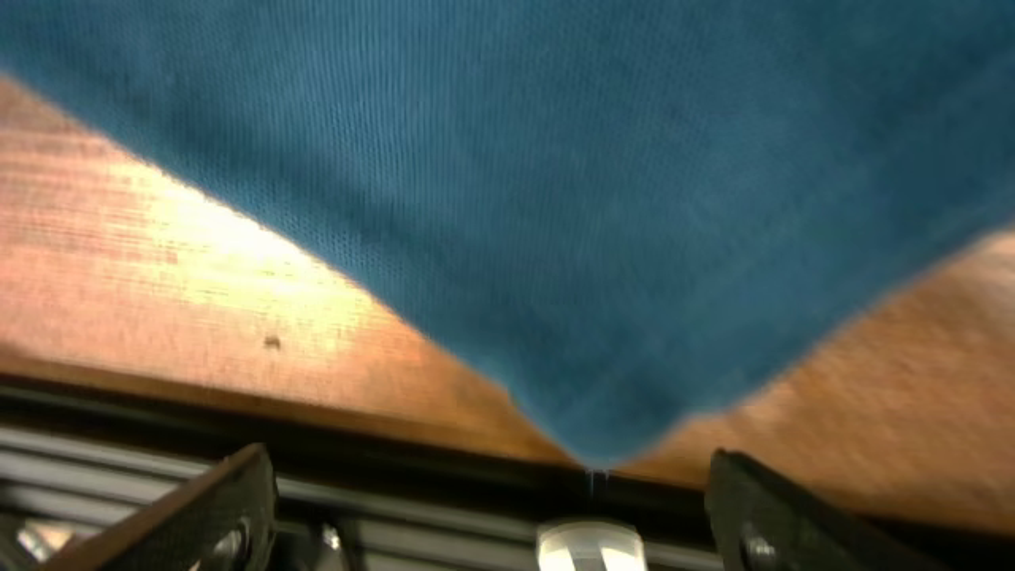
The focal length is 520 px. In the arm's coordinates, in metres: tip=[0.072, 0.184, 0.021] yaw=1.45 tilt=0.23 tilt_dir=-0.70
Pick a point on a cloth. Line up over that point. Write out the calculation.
Cloth: at (625, 183)
Spot straight below the gripper: (518, 367)
Error right in the image ≈ 0.018 m
Error up in the image ≈ 0.044 m
Image right, in the arm's axes = (cos(yaw), sin(yaw)) = (cos(1.45), sin(1.45)) = (0.121, 0.993)
Image up, in the arm's axes = (-sin(yaw), cos(yaw)) = (-0.993, 0.121)
Move = error right × image right + error up × image up = 0.018 × (0.121, 0.993) + 0.044 × (-0.993, 0.121) = (-0.042, 0.023) m
Target = tip + move = (0.072, 0.184) + (-0.042, 0.023) = (0.030, 0.207) m
Length of the move = √((-0.042)² + 0.023²) = 0.048 m
Lined up before the move (within 0.02 m)? 0.048 ≥ 0.02, so no
